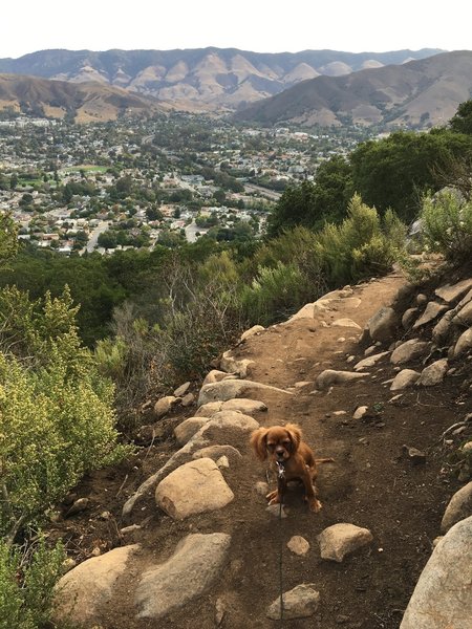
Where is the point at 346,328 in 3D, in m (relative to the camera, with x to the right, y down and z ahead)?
(1.64, 0.21, 7.79)

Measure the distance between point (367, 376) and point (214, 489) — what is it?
2.33 meters

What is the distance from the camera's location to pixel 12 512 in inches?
164

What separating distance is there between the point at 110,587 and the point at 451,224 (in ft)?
17.1

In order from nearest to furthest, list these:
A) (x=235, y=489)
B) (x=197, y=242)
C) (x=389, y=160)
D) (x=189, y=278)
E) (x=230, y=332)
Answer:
(x=235, y=489) < (x=230, y=332) < (x=189, y=278) < (x=389, y=160) < (x=197, y=242)

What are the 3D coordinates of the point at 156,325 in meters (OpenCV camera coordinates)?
(-1.49, 0.21, 9.91)

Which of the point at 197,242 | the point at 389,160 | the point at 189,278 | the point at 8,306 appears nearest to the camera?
the point at 8,306

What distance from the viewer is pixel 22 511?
4.33 meters

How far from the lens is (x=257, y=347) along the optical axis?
296 inches

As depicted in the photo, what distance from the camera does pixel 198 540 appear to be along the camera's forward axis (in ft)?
11.8

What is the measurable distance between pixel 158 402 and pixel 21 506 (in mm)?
2850

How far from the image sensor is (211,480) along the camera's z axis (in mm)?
4156

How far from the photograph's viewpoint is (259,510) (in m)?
3.86

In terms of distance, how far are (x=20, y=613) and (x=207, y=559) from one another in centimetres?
112

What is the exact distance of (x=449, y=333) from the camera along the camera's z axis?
5227mm

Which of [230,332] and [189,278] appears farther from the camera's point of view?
[189,278]

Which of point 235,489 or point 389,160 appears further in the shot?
point 389,160

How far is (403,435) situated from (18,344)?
342 inches

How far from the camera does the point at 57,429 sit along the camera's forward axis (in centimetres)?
493

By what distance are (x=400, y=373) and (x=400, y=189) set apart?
716 inches

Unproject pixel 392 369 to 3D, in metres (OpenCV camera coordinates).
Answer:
(1.65, 0.58, 5.54)

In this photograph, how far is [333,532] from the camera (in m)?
3.37

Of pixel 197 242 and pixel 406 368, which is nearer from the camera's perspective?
pixel 406 368
